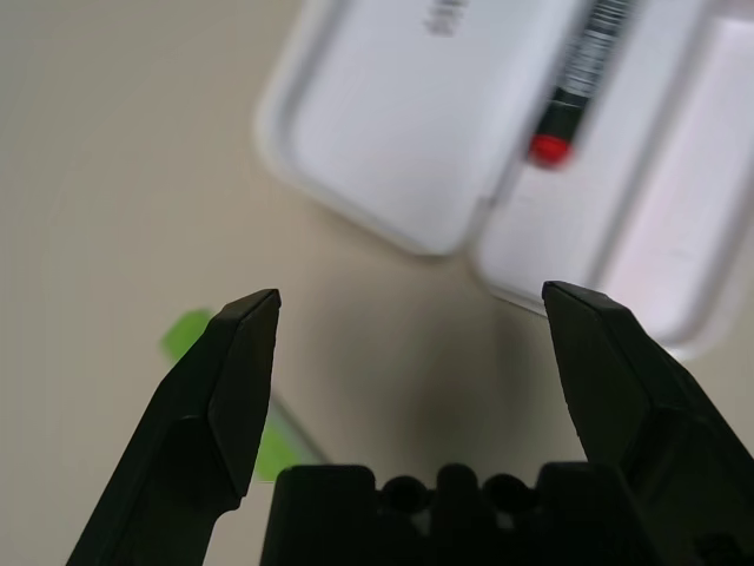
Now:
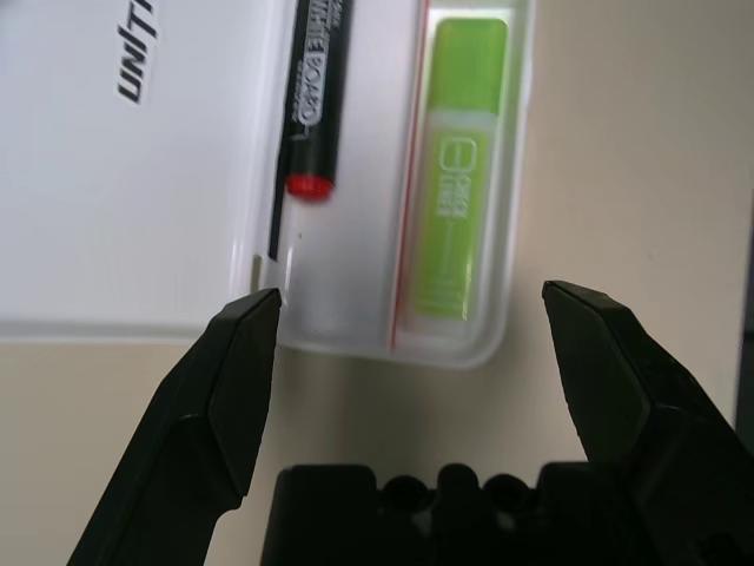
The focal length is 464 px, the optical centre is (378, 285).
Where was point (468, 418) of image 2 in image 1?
hidden
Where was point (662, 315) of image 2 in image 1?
out of view
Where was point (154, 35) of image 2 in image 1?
out of view
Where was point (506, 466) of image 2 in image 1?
hidden
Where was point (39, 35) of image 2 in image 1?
out of view
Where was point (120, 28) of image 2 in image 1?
out of view
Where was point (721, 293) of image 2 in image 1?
out of view
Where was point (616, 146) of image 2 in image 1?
out of view
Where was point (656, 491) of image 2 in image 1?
on the gripper
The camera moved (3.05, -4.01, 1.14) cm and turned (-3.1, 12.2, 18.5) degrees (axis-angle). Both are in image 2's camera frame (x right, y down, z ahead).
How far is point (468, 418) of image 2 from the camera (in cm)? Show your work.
Match in image 1: hidden, so can't triangulate
Depth ≈ 16.5 cm
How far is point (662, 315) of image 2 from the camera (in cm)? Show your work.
Match in image 1: out of view, so can't triangulate
Depth ≈ 16.0 cm
